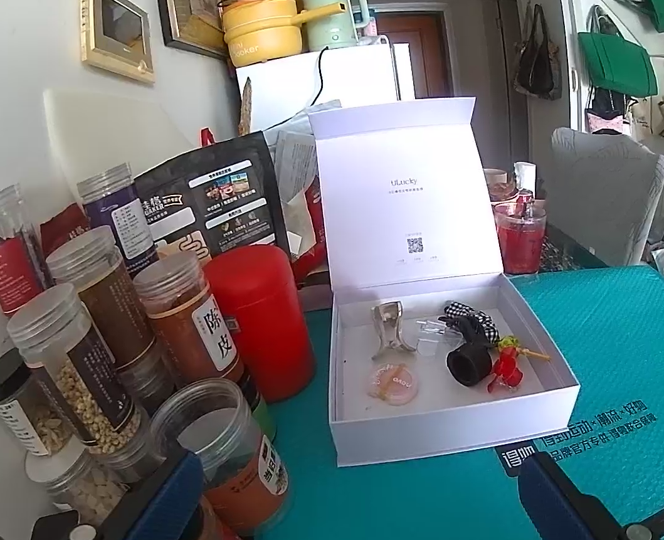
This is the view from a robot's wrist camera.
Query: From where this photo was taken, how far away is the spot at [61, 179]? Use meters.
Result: 0.353 m
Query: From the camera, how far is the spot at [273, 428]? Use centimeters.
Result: 35.0 cm
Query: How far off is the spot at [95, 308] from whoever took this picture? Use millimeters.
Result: 243 mm
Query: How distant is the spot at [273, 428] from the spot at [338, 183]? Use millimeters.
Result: 320 mm
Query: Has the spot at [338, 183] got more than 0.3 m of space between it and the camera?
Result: Yep
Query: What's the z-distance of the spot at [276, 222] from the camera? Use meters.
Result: 0.507 m
